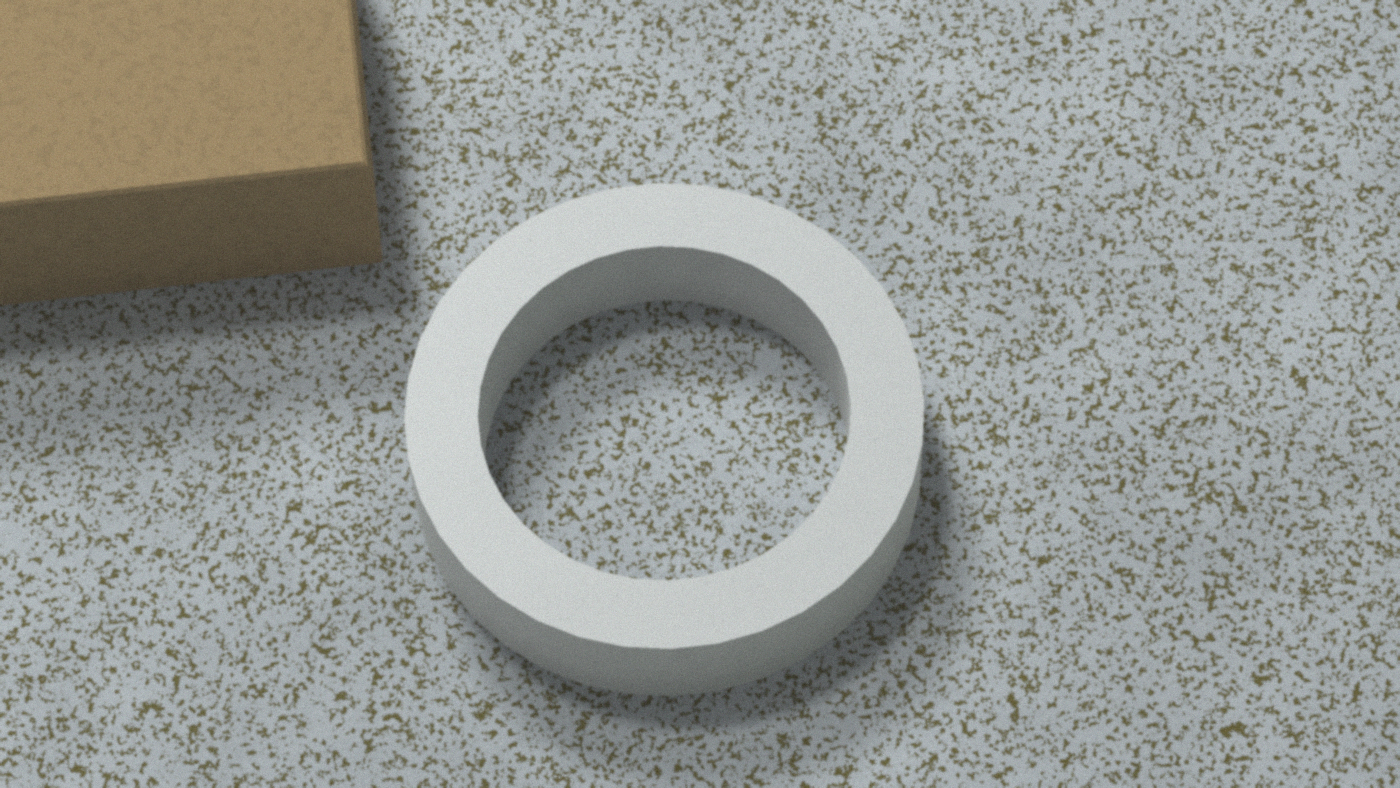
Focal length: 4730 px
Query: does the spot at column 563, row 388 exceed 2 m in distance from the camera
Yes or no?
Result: No
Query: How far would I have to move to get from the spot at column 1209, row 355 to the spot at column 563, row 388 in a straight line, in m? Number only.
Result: 0.136
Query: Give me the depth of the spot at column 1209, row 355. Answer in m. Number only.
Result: 0.992
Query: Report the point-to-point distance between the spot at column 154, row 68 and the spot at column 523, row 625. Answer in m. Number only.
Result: 0.141
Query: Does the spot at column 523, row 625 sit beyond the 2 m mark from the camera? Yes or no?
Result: No
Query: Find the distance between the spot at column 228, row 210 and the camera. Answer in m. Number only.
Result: 0.977
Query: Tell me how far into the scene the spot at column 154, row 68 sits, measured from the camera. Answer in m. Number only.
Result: 0.977
